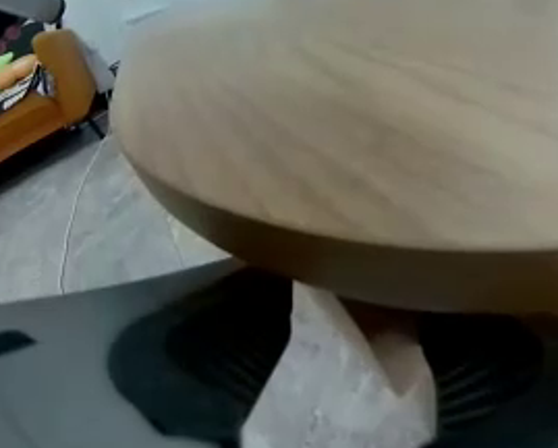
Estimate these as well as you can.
1. Camera-wise, the spot at pixel (94, 79) or the spot at pixel (121, 187), which is closer?
the spot at pixel (121, 187)
2. which of the spot at pixel (156, 268) and the spot at pixel (81, 127) does the camera see from farther away
the spot at pixel (81, 127)
3. Given 3 m, is the spot at pixel (146, 7) nearer the camera than that? True or false?
true
4. How far from the camera would you say the spot at pixel (90, 102) is, in meters?
1.42 m
5. the depth at the spot at pixel (106, 133), in meters?
1.47 m
